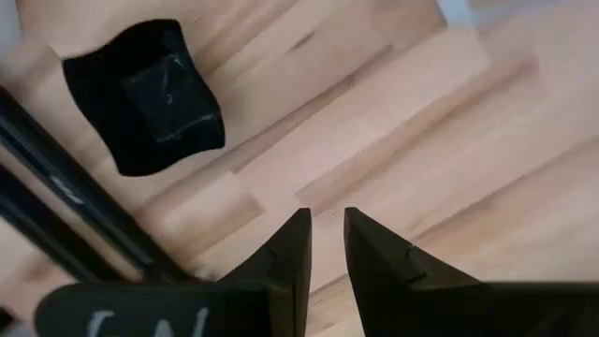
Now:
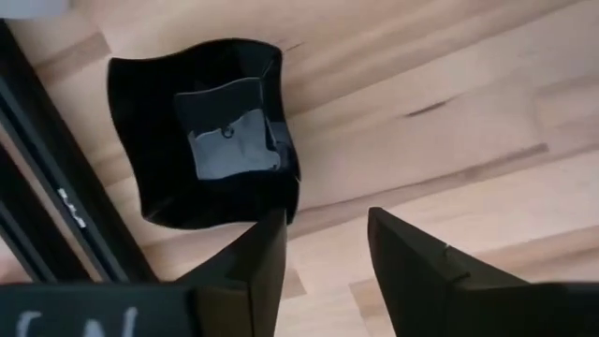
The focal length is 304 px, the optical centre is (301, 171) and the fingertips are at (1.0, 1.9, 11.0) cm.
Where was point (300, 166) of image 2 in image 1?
[222, 115]
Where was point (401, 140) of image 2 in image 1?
[293, 69]
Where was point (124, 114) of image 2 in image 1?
[89, 105]
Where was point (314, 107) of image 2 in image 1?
[224, 62]
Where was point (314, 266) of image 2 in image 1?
[263, 186]
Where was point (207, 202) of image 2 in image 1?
[165, 157]
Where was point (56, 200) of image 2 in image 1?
[52, 186]
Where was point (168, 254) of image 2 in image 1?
[151, 211]
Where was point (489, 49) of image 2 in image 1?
out of view
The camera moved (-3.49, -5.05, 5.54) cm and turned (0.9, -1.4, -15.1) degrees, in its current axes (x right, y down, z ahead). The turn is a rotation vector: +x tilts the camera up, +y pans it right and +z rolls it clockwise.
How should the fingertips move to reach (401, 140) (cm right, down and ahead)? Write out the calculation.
Match in image 1: (293, 69)
Lens distortion: small
Without the rotation = (293, 69) rotated by (-0.9, 1.4, 15.1) degrees = (326, 77)
Parallax in x = 326 - 401 = -75 px
Pixels from centre = 326 - 301 = 25 px
Depth = (focal length × move right - pixels from centre × move ahead) / parallax = (304 × (-3.49) - 25 × 5.54) / (-75) = (-1060.96 - 138.5) / (-75) = -1199.46 / (-75) = 16.0 cm
Right of the camera = (x - centre x) × depth / focal length = (401 - 301) × 16.0 / 304 = 5.3 cm
Down from the camera = (y - centre y) × depth / focal length = (140 - 171) × 16.0 / 304 = -1.6 cm
From the fingertips = (right, down, depth) - fingertips = (5.3, -1.6, 16.0) - (1.0, 1.9, 11.0) = (4.3, -3.5, 5.0) cm
If I closed now, would that point be between the fingertips? no
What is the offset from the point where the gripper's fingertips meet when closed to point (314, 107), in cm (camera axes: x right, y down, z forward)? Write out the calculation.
Match in image 1: (224, 62)
Lens distortion: small
Without the rotation = (224, 62) rotated by (-0.9, 1.4, 15.1) degrees = (262, 53)
Parallax in y = 53 - 107 = -54 px
Pixels from centre = 53 - 171 = -118 px
Depth = (focal length × move down - pixels from centre × move ahead) / parallax = (304 × (-5.05) - (-118) × 5.54) / (-54) = (-1535.2 - (-653.72)) / (-54) = -881.48 / (-54) = 16.3 cm
Right of the camera = (x - centre x) × depth / focal length = (314 - 301) × 16.3 / 304 = 0.7 cm
Down from the camera = (y - centre y) × depth / focal length = (107 - 171) × 16.3 / 304 = -3.4 cm
From the fingertips = (right, down, depth) - fingertips = (0.7, -3.4, 16.3) - (1.0, 1.9, 11.0) = (-0.3, -5.3, 5.3) cm
If I closed now, would that point be between the fingertips? no
